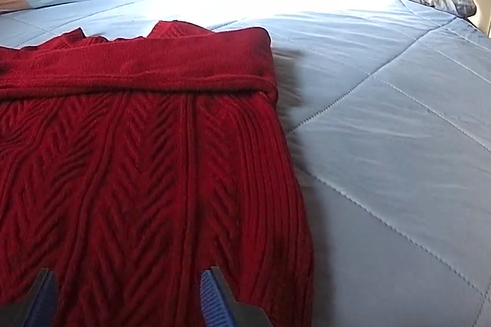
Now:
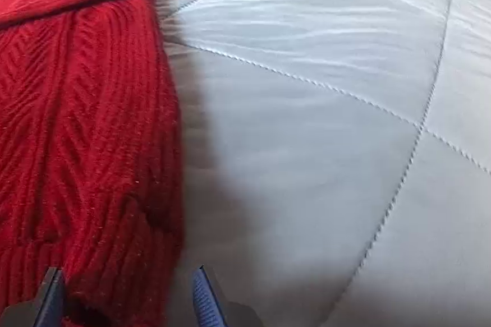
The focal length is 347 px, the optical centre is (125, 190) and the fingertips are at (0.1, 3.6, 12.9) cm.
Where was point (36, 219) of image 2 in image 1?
out of view
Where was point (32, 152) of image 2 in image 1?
[176, 275]
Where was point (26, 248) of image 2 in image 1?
out of view
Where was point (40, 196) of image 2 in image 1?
out of view
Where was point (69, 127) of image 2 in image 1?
[215, 255]
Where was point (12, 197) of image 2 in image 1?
[156, 321]
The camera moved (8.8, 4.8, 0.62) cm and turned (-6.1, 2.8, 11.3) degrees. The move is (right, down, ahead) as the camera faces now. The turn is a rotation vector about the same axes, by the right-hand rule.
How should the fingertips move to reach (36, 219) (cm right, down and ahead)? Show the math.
Match in image 1: out of view, so can't triangulate
Estimated depth ≈ 18.1 cm
Right of the camera ≈ -4.8 cm
Down from the camera ≈ 1.5 cm
Offset = (right, down, depth) - fingertips = (-4.8, 1.5, 18.1) - (0.1, 3.6, 12.9) = (-4.9, -2.1, 5.2) cm
Is that point where the fingertips would close? no
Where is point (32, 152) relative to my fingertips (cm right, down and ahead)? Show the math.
Match in image 1: (176, 275)
Lens distortion: small
Without the rotation = (176, 275) rotated by (6.1, -2.8, -11.3) degrees = (170, 227)
Parallax in x = 170 - 32 = 138 px
Pixels from centre = 170 - 125 = 45 px
Depth = (focal length × move right - pixels from centre × move ahead) / parallax = (347 × 8.8 - 45 × 0.62) / 138 = (3053.6 - 27.9) / 138 = 3025.7 / 138 = 21.9 cm
Right of the camera = (x - centre x) × depth / focal length = (32 - 125) × 21.9 / 347 = -5.9 cm
Down from the camera = (y - centre y) × depth / focal length = (152 - 190) × 21.9 / 347 = -2.4 cm
Offset = (right, down, depth) - fingertips = (-5.9, -2.4, 21.9) - (0.1, 3.6, 12.9) = (-6.0, -6.0, 9.0) cm
Is that point where the fingertips would close? no
